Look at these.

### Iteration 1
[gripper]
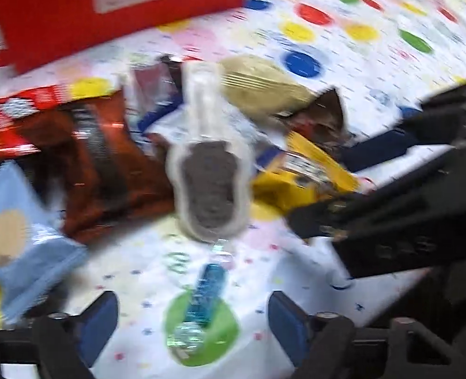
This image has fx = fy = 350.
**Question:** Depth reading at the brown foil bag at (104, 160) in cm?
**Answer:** 18.7 cm.

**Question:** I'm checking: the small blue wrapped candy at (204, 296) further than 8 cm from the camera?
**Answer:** Yes.

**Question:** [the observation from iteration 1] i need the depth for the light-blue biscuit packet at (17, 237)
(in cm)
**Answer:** 16.4 cm.

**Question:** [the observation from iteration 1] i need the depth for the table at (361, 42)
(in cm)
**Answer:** 36.9 cm.


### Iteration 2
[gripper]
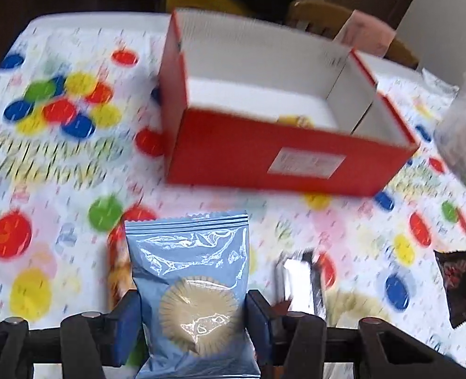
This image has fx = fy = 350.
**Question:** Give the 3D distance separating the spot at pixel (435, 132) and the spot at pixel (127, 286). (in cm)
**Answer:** 66.5 cm.

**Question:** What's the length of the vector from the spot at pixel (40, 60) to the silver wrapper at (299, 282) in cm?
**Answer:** 45.9 cm.

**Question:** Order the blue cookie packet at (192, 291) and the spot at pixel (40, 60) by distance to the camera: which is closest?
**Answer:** The blue cookie packet at (192, 291).


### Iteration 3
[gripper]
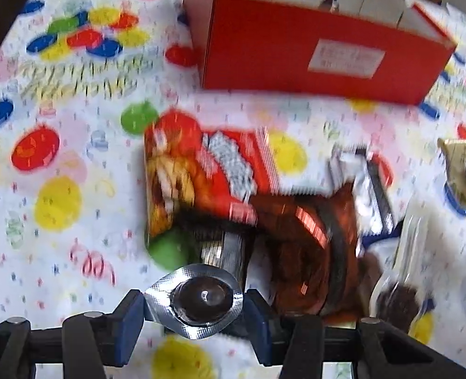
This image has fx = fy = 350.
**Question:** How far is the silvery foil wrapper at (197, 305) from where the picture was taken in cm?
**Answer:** 14.8 cm.

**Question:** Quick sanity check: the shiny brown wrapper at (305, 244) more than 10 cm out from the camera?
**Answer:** Yes.

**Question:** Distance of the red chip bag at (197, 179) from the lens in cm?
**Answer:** 23.9 cm.

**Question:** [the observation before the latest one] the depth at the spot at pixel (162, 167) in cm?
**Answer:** 37.8 cm.

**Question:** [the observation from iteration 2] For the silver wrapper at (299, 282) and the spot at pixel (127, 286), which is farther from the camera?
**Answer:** The silver wrapper at (299, 282).


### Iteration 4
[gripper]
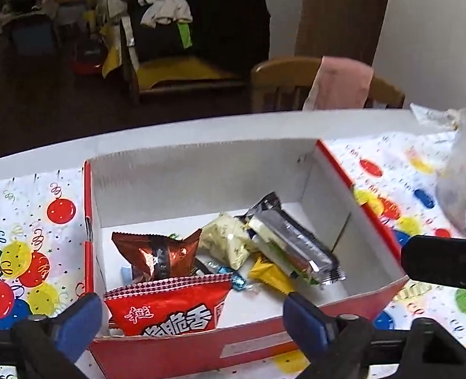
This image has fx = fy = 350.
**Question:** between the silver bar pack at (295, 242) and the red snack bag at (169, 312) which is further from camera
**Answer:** The silver bar pack.

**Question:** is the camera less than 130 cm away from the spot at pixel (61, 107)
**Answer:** No.

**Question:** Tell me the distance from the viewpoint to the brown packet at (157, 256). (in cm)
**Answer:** 29.6 cm.

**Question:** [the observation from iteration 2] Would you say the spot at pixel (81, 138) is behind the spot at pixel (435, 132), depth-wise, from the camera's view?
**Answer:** No.

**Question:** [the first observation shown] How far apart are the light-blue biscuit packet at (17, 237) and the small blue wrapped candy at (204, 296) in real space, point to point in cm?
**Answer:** 10.9 cm.

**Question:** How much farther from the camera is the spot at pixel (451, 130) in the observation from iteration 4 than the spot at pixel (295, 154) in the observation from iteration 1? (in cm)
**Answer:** 52.0 cm.

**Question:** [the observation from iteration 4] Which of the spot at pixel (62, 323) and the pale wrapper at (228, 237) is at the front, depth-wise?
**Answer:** The spot at pixel (62, 323).

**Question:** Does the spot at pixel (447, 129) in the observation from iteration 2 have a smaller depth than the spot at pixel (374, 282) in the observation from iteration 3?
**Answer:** No.

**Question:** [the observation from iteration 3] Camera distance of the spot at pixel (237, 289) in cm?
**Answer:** 15.2 cm.

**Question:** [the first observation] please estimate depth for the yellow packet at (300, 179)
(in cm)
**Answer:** 21.6 cm.

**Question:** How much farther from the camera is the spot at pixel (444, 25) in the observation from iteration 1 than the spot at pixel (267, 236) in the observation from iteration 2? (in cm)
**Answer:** 8.2 cm.

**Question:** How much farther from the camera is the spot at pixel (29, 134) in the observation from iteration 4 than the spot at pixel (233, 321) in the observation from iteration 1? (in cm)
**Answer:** 160.4 cm.

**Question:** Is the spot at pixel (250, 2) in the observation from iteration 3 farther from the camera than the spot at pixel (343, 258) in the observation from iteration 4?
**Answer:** No.

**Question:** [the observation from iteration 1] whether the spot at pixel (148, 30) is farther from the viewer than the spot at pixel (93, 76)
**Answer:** Yes.

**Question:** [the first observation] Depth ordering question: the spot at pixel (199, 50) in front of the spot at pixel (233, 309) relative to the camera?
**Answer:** No.

